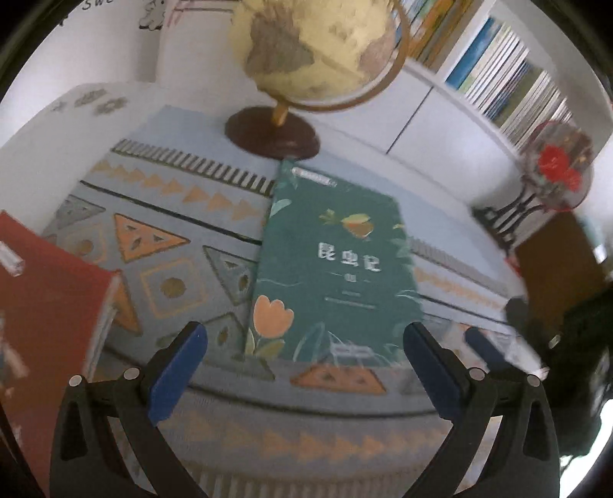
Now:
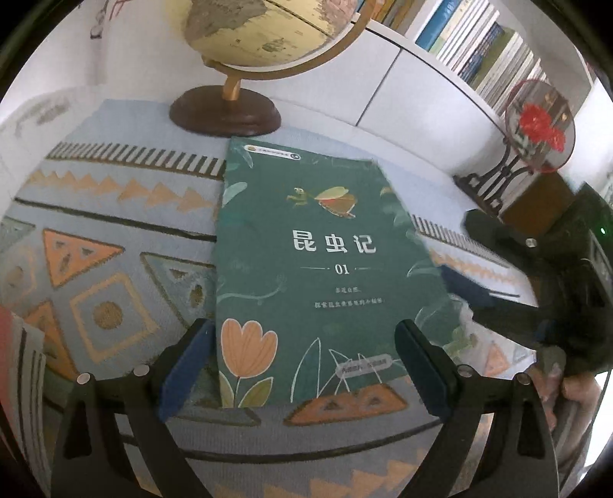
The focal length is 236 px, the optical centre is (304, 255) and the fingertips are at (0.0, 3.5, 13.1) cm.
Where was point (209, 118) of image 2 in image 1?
[260, 139]
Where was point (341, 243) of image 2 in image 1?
[355, 258]
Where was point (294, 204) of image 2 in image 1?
[324, 223]
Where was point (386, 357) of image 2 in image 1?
[368, 349]
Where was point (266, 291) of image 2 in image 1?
[292, 282]
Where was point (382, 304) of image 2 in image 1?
[375, 310]
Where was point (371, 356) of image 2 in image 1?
[358, 345]
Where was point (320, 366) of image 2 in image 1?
[320, 341]
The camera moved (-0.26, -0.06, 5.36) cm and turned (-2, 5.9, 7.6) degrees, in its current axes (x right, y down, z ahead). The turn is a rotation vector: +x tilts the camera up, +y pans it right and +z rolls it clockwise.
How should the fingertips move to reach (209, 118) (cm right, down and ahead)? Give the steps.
Same point in image 1: (260, 139)
Lens distortion: too large to triangulate
Estimated depth ≈ 20.4 cm
Right of the camera ≈ -10.0 cm
Down from the camera ≈ -14.5 cm
Offset = (right, down, depth) - fingertips = (-10.0, -14.5, 20.4) - (0.0, 3.5, 13.1) = (-10.0, -18.0, 7.3) cm
Between the fingers? no
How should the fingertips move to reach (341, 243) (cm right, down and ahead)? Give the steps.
Same point in image 1: (355, 258)
Lens distortion: small
With the camera's turn undone = (355, 258) rotated by (2, -5.9, -7.6) degrees = (330, 245)
Shift in x = 330 - 341 = -11 px
Pixels from centre = 330 - 304 = 26 px
Depth = (focal length * move right - pixels from centre * move ahead) / shift = (236 * (-0.26) - 26 * 5.36) / (-11) = (-61.36 - 139.36) / (-11) = -200.72 / (-11) = 18.2 cm
Right of the camera = (x - centre x) * depth / focal length = (341 - 304) * 18.2 / 236 = 2.9 cm
Down from the camera = (y - centre y) * depth / focal length = (243 - 255) * 18.2 / 236 = -0.9 cm
Offset = (right, down, depth) - fingertips = (2.9, -0.9, 18.2) - (0.0, 3.5, 13.1) = (2.9, -4.4, 5.1) cm
Between the fingers? no
